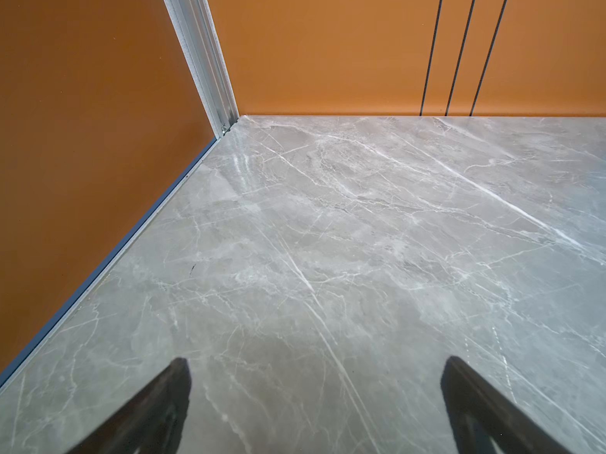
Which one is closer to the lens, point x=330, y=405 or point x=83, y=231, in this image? point x=330, y=405
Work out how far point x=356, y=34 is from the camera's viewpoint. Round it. 36 centimeters
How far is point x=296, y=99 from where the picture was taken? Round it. 45 centimeters
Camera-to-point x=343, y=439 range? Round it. 14 centimeters
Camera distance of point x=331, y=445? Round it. 14 centimeters
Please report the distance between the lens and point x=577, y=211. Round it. 21 centimeters
